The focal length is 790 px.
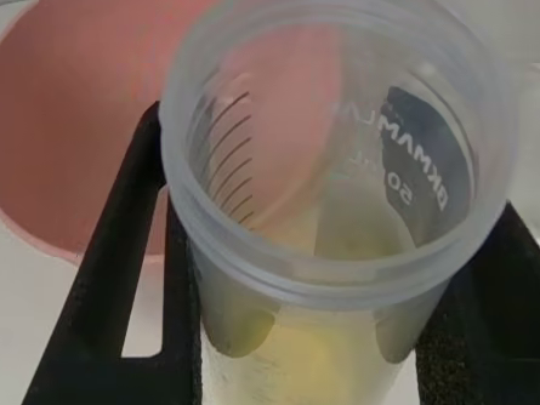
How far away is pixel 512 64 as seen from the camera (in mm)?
378

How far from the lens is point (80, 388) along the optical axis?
0.247ft

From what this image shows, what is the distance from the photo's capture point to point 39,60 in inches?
13.40

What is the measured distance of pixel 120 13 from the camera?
353mm

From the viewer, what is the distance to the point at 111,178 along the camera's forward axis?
36.5 cm

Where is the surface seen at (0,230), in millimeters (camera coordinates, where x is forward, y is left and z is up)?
(386, 135, -14)

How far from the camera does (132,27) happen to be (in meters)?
0.36

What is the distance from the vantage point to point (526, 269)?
0.296 ft

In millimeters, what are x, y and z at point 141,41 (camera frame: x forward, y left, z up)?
(365, 61, 77)

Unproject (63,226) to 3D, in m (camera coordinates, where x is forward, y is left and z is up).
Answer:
(0.332, 0.088, -0.010)

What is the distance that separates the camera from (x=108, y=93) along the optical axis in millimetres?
368

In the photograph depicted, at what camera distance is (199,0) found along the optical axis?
1.158ft
